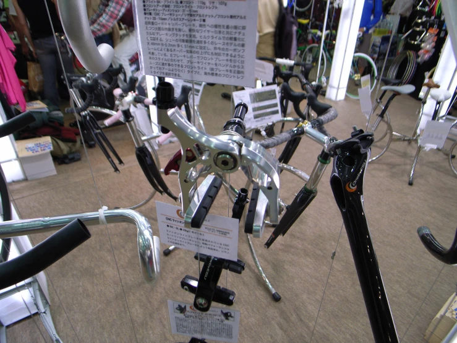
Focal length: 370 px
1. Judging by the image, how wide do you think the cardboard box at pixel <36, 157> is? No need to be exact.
0.3 m
